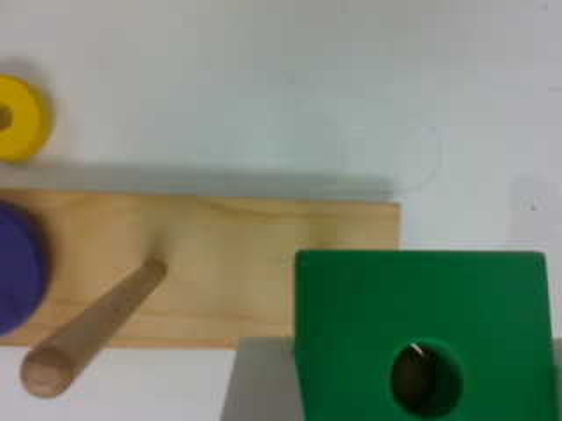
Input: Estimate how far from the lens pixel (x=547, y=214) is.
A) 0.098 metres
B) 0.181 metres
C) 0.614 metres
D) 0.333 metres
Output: D)
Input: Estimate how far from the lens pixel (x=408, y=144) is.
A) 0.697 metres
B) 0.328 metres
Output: B)
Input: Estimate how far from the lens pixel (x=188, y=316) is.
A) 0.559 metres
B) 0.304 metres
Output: B)
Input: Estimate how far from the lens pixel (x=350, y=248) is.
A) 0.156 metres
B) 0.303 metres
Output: B)
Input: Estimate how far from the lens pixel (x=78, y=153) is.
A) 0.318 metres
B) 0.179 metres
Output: A)
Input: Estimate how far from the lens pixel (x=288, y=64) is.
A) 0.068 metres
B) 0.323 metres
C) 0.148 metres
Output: B)
